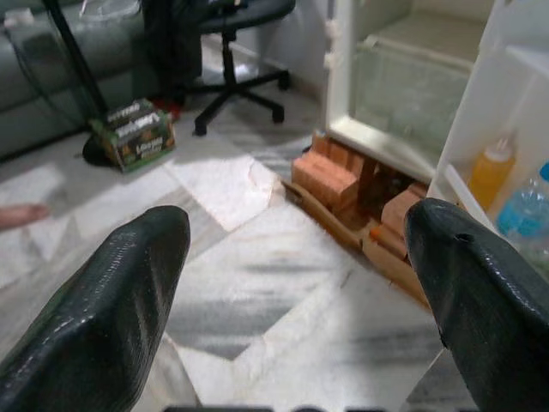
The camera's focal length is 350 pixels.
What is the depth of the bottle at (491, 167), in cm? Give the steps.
Physical span ≈ 11.4 cm
Endpoints: (475, 197), (511, 133)
Span in pixels = √((511 - 475)² + (197 - 133)²) = 73 px
Depth = focal length · physical span / span in pixels = 350 · 11.4 / 73 = 54.7 cm
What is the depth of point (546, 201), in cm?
45.9
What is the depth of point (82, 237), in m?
1.041
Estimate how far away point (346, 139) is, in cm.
93.8
